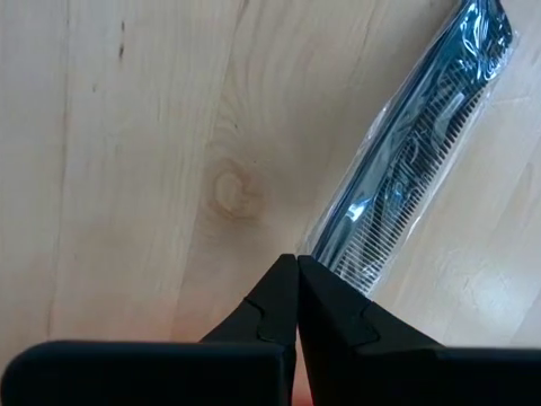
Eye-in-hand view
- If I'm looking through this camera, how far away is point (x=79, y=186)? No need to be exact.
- 0.13 metres.
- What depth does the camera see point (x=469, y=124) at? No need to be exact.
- 0.15 metres.
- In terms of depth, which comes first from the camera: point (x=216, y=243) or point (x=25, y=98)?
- Point (x=25, y=98).
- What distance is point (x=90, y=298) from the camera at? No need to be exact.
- 0.14 metres.
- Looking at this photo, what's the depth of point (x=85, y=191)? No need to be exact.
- 0.13 metres.
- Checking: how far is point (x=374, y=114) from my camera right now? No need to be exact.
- 0.14 metres.
